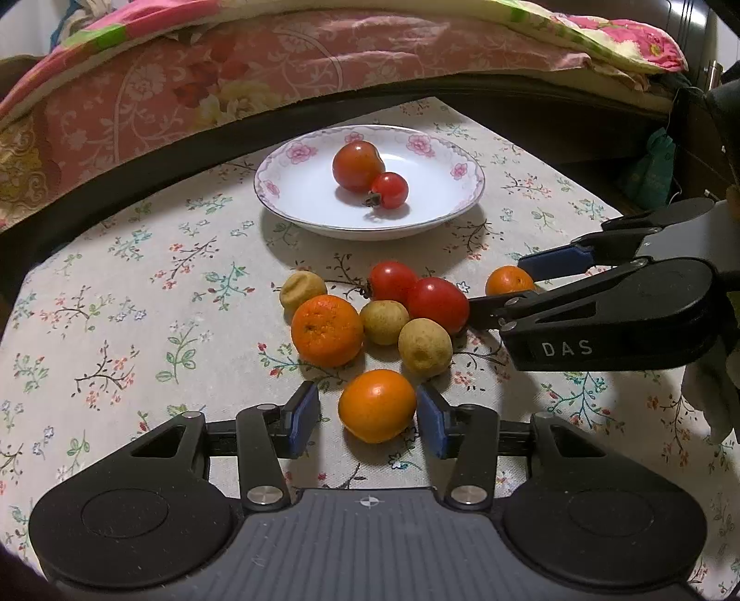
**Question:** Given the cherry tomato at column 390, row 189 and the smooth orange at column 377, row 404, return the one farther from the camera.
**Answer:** The farther one is the cherry tomato.

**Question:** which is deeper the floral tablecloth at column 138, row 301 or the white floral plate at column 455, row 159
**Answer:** It would be the white floral plate.

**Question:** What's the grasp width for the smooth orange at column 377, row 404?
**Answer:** My estimate is 1.3 inches.

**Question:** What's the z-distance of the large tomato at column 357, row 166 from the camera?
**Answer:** 9.9 inches.

